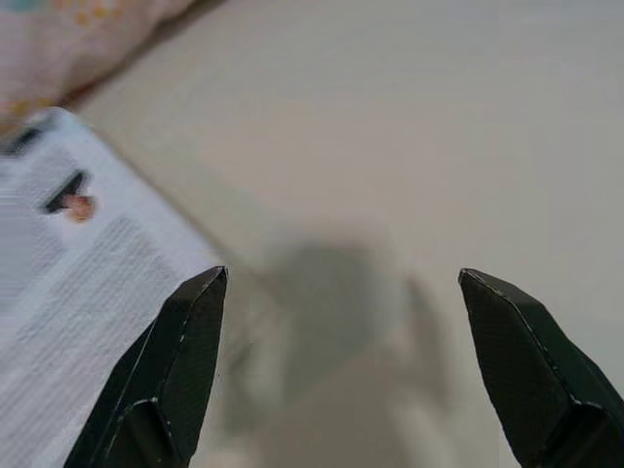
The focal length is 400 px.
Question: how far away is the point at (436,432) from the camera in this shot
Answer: Approx. 129 millimetres.

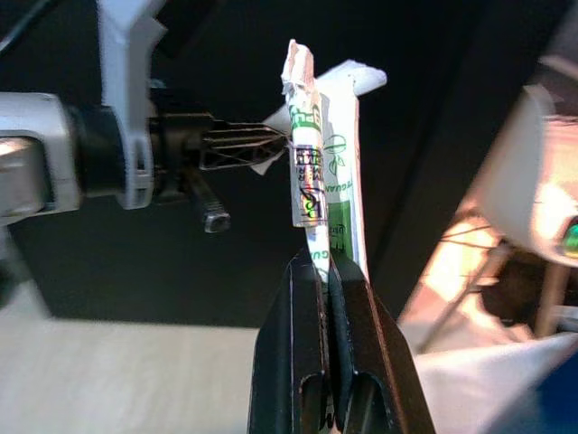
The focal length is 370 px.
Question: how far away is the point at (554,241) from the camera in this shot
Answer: Approx. 705 millimetres.

